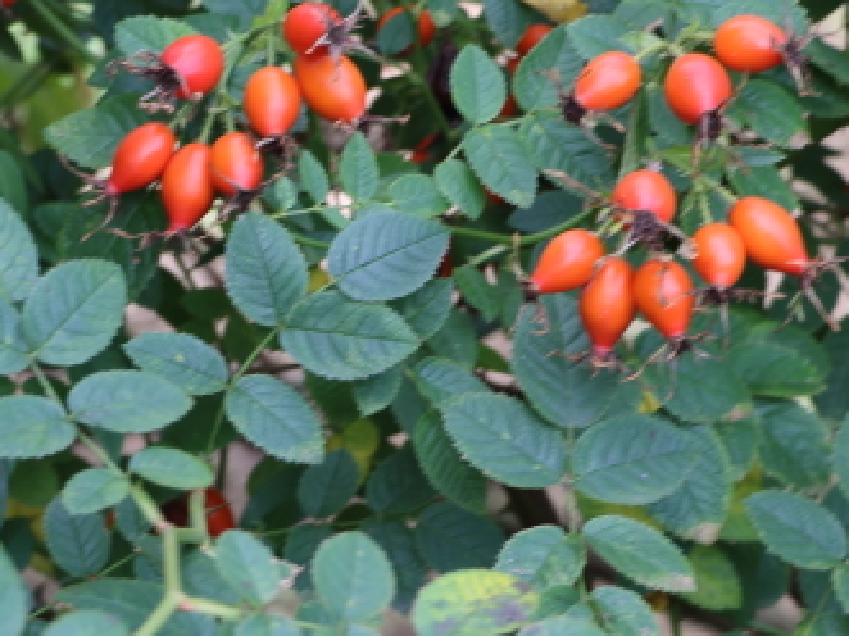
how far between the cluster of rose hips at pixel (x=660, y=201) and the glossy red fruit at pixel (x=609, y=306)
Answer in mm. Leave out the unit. 22
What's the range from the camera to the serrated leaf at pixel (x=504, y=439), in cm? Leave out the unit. 40.8
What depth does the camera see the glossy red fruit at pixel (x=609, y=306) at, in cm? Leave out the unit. 39.6
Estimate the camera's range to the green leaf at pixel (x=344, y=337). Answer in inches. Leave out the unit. 15.9
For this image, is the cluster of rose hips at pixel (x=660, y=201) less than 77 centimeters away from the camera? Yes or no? yes
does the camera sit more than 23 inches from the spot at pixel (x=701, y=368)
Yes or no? no
